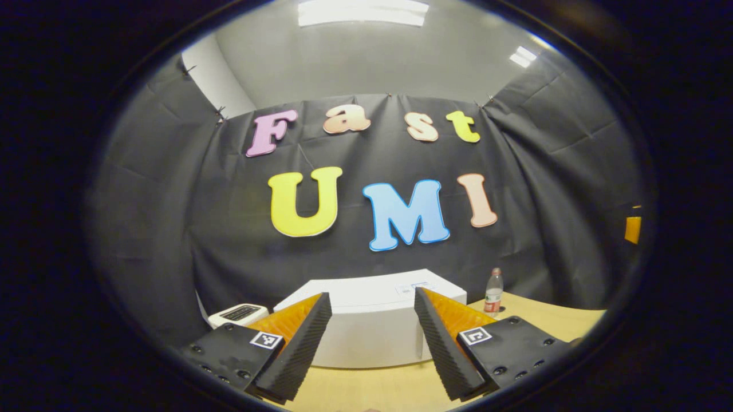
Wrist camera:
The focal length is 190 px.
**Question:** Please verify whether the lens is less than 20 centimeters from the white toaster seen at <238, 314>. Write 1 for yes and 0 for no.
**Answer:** 0

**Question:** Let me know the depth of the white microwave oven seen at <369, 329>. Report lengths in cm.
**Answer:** ~31.6 centimeters

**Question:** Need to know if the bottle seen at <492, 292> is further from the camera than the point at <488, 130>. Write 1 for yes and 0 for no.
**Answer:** 0

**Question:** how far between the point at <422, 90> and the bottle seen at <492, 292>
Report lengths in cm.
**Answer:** ~236.7 centimeters

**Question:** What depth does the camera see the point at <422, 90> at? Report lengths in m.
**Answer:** ~1.730 meters

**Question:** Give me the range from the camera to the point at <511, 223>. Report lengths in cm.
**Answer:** ~77.1 centimeters

